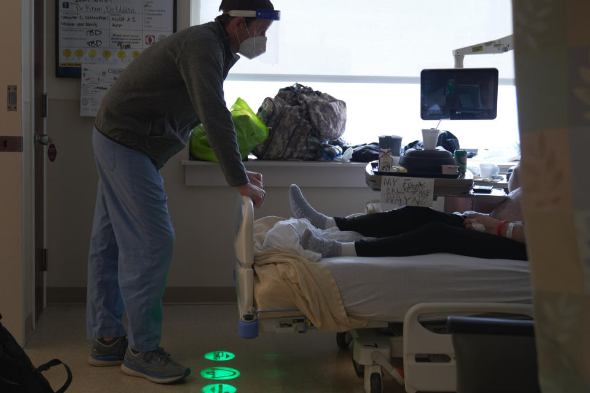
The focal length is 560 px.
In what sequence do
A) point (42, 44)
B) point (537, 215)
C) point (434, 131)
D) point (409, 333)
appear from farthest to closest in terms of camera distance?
point (42, 44), point (434, 131), point (409, 333), point (537, 215)

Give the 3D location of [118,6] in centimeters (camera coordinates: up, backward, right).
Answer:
(106, -313, -99)

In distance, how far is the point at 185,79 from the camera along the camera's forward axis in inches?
80.6

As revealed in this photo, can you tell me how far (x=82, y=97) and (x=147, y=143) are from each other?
114 centimetres

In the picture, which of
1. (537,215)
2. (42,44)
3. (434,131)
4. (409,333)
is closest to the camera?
(537,215)

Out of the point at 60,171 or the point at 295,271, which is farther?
the point at 60,171

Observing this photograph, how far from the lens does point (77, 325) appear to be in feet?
9.66

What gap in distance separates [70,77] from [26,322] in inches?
53.4

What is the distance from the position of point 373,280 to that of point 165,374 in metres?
0.94

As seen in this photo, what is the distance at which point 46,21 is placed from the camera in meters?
3.10

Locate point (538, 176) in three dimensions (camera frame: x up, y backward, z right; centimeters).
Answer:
(2, -52, 23)

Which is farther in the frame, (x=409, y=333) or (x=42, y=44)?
(x=42, y=44)

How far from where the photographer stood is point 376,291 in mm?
2010

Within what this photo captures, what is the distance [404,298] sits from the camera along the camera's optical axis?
6.59 ft

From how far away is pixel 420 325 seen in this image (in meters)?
1.99

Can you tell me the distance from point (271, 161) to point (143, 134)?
1194 mm

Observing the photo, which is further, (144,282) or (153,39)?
(153,39)

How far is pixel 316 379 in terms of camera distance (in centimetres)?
235

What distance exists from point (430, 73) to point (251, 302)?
1.34 metres

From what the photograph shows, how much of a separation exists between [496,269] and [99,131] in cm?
163

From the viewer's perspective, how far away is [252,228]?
2.00m

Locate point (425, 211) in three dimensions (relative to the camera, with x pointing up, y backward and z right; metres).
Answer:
(-0.07, -2.55, 0.59)

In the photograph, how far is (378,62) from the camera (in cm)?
349
